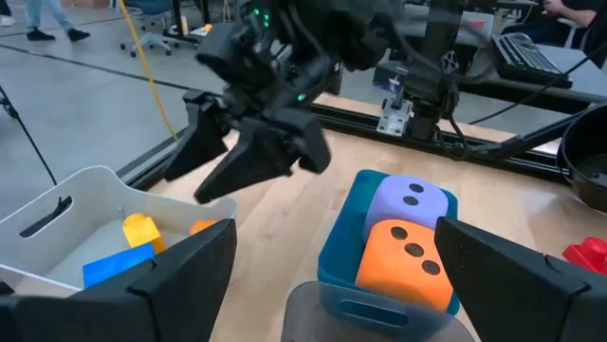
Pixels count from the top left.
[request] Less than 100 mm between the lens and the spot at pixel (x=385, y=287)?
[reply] no
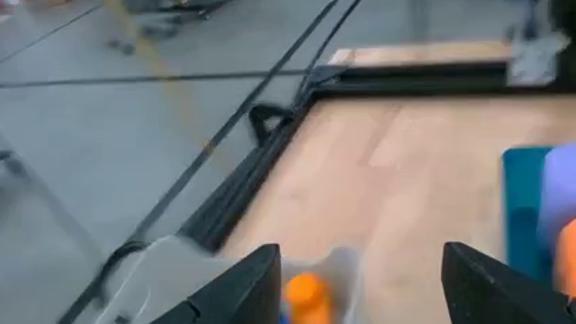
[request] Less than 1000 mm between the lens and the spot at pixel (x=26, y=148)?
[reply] no
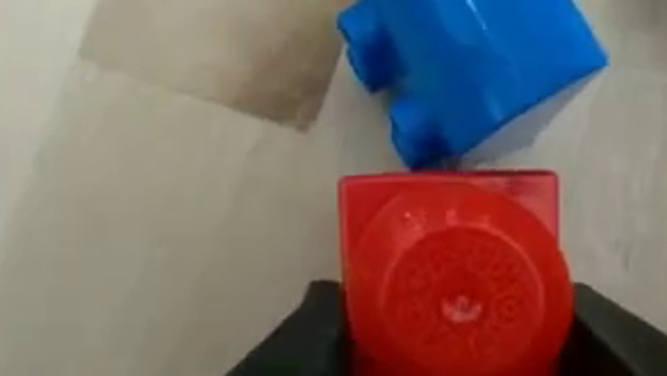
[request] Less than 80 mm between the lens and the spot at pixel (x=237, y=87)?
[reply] no
